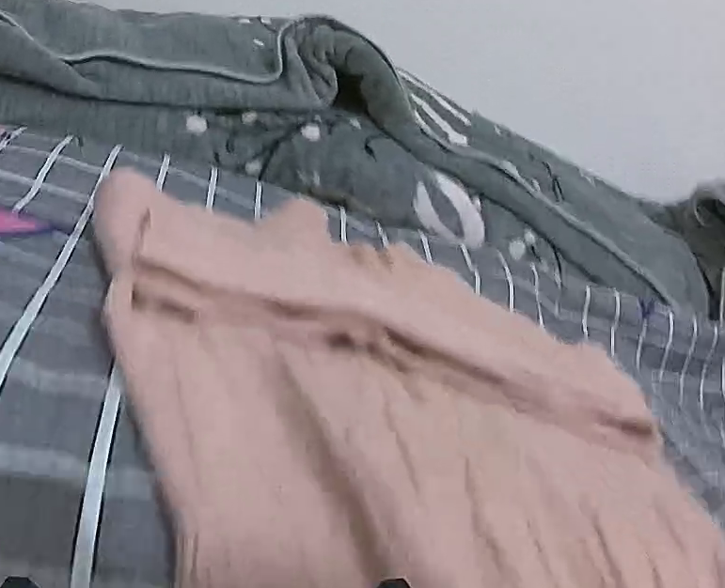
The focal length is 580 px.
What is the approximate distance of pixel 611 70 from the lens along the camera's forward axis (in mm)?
971

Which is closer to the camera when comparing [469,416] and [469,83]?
[469,416]

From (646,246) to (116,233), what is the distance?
2.215ft

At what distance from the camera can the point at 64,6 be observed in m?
0.54

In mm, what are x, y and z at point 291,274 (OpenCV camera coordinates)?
(-37, -10, 310)

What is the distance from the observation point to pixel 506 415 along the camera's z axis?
29.7 centimetres

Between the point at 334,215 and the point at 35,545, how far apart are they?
44.9cm

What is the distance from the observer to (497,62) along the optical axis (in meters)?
0.95

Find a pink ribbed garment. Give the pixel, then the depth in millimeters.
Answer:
(403, 443), 222 millimeters

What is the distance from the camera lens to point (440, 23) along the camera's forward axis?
3.008 ft

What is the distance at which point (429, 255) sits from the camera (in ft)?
1.81

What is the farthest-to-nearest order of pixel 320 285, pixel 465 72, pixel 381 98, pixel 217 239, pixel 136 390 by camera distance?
pixel 465 72
pixel 381 98
pixel 217 239
pixel 320 285
pixel 136 390

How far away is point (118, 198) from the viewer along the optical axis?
0.31 m

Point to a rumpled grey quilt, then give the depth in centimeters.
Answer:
(120,97), 49.0 centimeters

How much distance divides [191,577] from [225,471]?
0.04 metres

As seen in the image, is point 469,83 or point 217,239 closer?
point 217,239

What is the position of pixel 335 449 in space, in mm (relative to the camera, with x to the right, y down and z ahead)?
(-9, 54, 199)

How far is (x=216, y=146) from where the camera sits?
1.755 feet

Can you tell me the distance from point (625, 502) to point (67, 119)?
517 millimetres
